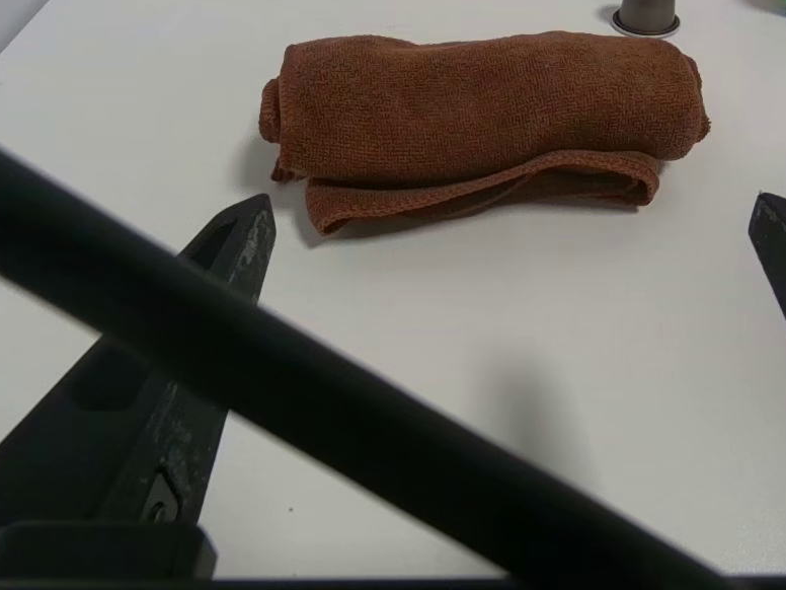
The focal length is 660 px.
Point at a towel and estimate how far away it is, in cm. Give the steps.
Location: (480, 125)
Edges: (477, 40), (492, 206)
Apparent span = √((492 − 477)² + (206 − 40)²) = 167 px
Real span ≈ 6.3 cm
Depth = focal length × real span ÷ apparent span = 660 × 6.3 ÷ 167 = 24.9 cm
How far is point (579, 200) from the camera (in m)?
0.26
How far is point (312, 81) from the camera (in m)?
0.23
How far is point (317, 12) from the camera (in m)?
0.37
